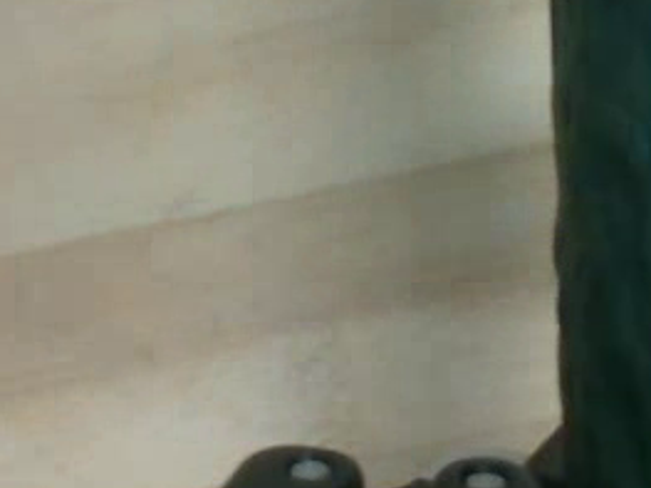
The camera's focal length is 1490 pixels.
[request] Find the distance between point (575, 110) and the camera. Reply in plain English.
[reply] The estimated depth of point (575, 110) from the camera is 12.5 centimeters.
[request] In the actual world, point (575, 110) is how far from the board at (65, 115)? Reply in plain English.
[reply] Measured point to point, point (575, 110) and the board at (65, 115) are 16.5 centimeters apart.
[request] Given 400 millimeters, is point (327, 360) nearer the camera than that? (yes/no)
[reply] Yes.
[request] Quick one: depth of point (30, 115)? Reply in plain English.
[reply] From the viewpoint of this photo, point (30, 115) is 27.5 centimeters away.
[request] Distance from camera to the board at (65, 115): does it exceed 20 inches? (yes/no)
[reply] No.
